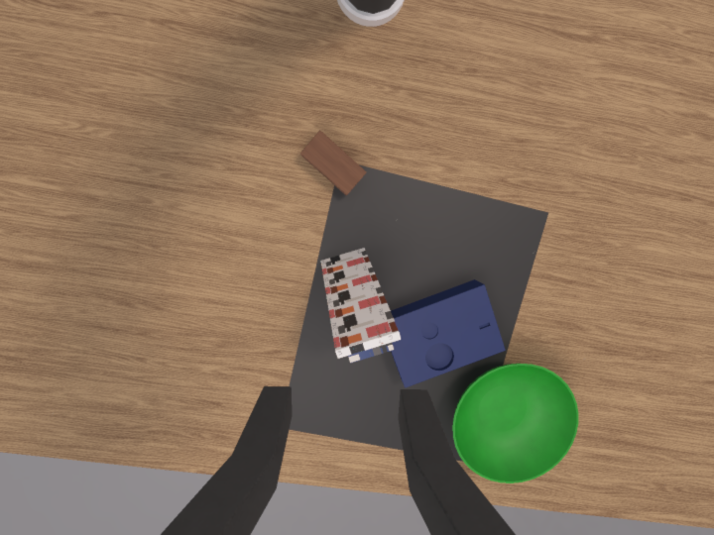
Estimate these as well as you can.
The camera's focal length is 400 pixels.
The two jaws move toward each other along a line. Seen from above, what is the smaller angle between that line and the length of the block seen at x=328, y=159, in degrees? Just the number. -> 40
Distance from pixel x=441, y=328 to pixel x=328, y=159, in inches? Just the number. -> 10.5
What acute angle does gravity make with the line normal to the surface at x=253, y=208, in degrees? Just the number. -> 0
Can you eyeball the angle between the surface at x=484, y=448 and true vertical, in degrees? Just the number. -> 51
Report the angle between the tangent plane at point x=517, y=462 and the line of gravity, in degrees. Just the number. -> 39
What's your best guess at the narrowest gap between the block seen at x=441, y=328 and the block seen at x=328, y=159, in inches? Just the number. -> 6.8
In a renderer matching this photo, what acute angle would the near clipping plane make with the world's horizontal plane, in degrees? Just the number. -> 9
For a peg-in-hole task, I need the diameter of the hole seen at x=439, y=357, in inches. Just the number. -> 1.6
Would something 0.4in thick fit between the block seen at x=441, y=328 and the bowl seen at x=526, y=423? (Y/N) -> Y
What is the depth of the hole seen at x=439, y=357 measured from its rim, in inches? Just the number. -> 0.3
